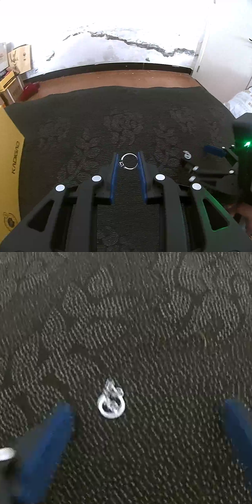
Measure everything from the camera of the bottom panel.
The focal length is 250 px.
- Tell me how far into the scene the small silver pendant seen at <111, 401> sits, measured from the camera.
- 123 millimetres
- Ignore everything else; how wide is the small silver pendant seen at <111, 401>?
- 15 millimetres
